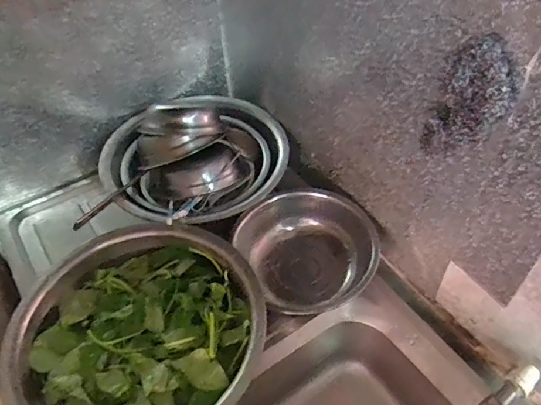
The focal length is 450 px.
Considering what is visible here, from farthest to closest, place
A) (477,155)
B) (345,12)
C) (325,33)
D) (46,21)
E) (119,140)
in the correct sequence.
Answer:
(119,140) → (46,21) → (325,33) → (345,12) → (477,155)

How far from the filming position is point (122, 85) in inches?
35.24

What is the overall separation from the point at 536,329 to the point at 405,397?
29.4cm

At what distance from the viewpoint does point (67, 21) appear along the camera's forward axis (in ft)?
2.544

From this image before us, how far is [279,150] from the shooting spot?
861 millimetres

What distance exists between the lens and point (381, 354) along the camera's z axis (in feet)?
2.491

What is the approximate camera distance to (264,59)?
2.860ft

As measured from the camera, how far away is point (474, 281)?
602 millimetres

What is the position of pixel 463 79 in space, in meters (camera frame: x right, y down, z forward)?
(0.196, -0.125, 0.444)

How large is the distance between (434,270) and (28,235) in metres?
0.736

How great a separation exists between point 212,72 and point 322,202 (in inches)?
16.15

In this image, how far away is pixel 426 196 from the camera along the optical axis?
0.611 metres

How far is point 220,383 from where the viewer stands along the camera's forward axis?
1.948 feet

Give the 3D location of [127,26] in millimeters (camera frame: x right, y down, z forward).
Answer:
(-259, -320, 833)

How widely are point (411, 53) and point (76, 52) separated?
23.43 inches

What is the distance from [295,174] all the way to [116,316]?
464 mm

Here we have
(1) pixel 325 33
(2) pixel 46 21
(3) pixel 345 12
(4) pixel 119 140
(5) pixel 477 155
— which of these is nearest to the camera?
(5) pixel 477 155

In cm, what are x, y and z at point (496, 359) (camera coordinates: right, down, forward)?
(33.3, 23.2, 64.3)

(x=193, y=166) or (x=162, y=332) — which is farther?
(x=193, y=166)

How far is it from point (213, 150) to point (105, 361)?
0.418 metres

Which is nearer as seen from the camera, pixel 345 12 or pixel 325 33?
pixel 345 12

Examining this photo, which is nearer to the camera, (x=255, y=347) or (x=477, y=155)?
(x=477, y=155)

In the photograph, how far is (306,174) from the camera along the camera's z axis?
35.28 inches
